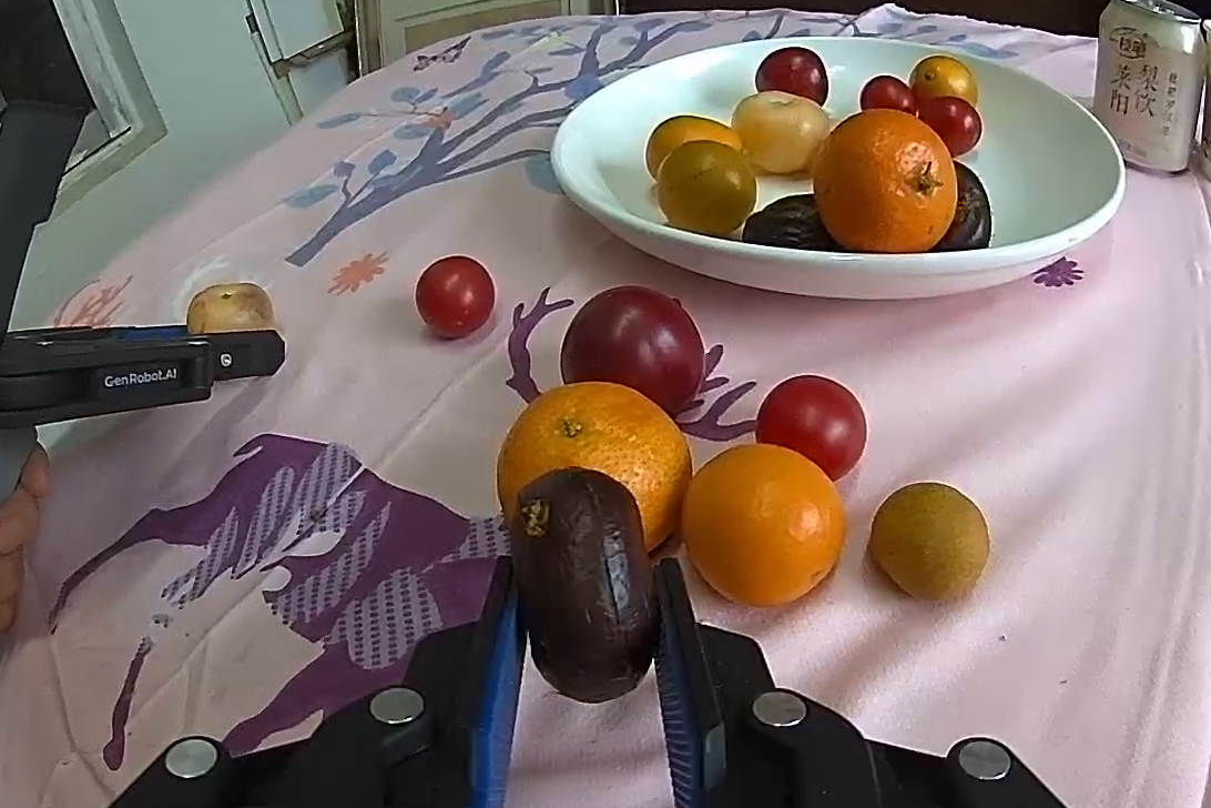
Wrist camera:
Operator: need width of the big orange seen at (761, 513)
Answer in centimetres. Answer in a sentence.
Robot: From the image, the width of the big orange seen at (761, 513) is estimated at 3.6 cm.
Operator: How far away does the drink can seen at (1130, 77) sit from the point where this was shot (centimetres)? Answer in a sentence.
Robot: Relative to the camera, the drink can seen at (1130, 77) sits at a depth of 23.2 cm.
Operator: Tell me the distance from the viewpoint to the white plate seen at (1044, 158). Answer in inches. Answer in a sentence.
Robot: The camera sees the white plate seen at (1044, 158) at a depth of 9.8 in.
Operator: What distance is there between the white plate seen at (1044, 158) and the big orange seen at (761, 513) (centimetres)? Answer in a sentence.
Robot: Measured point to point, the white plate seen at (1044, 158) and the big orange seen at (761, 513) are 24.6 cm apart.
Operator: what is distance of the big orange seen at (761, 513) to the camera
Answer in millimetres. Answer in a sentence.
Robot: In camera coordinates, the big orange seen at (761, 513) has a depth of 138 mm.
